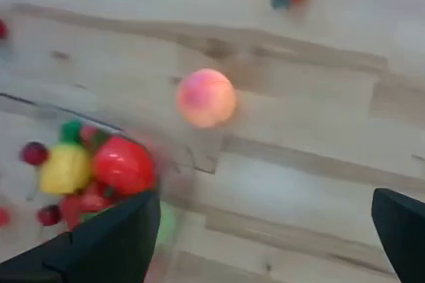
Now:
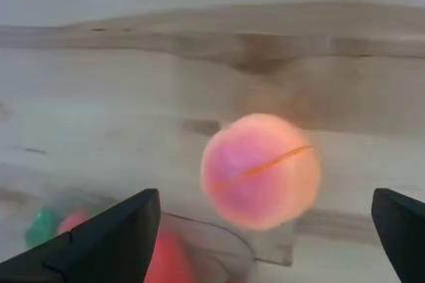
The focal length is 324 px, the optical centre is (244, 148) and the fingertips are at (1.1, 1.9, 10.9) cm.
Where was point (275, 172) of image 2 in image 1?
[212, 87]
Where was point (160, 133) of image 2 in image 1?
[156, 82]
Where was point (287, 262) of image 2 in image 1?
[213, 171]
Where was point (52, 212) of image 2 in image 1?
[79, 122]
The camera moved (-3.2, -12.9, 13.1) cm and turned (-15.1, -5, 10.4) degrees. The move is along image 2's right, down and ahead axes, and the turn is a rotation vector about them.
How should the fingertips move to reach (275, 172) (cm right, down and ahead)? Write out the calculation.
Same point in image 1: (212, 87)
Lens distortion: small
Corrected for the turn = (212, 87) rotated by (15.1, 5, -10.4) degrees = (219, -2)
Disparity in y = -2 - 172 = -174 px
Pixels from centre = -2 - 148 = -150 px
Depth = (focal length × move down - pixels from centre × move ahead) / disparity = (324 × (-12.9) - (-150) × 13.1) / (-174) = (-4179.6 - (-1965)) / (-174) = -2214.6 / (-174) = 12.7 cm
Right of the camera = (x - centre x) × depth / focal length = (275 - 244) × 12.7 / 324 = 1.2 cm
Down from the camera = (y - centre y) × depth / focal length = (172 - 148) × 12.7 / 324 = 0.9 cm
Offset = (right, down, depth) - fingertips = (1.2, 0.9, 12.7) - (1.1, 1.9, 10.9) = (0.1, -1.0, 1.8) cm
Would closing now pinch that exact spot? no
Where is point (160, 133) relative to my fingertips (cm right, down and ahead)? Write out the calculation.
Same point in image 1: (156, 82)
Lens distortion: small
Corrected for the turn = (156, 82) rotated by (15.1, 5, -10.4) degrees = (160, 5)
Disparity in y = 5 - 133 = -128 px
Pixels from centre = 5 - 148 = -143 px
Depth = (focal length × move down - pixels from centre × move ahead) / disparity = (324 × (-12.9) - (-143) × 13.1) / (-128) = (-4179.6 - (-1873.3)) / (-128) = -2306.3 / (-128) = 18.0 cm
Right of the camera = (x - centre x) × depth / focal length = (160 - 244) × 18.0 / 324 = -4.7 cm
Down from the camera = (y - centre y) × depth / focal length = (133 - 148) × 18.0 / 324 = -0.8 cm
Offset = (right, down, depth) - fingertips = (-4.7, -0.8, 18.0) - (1.1, 1.9, 10.9) = (-5.8, -2.7, 7.1) cm
Would closing now pinch that exact spot? no
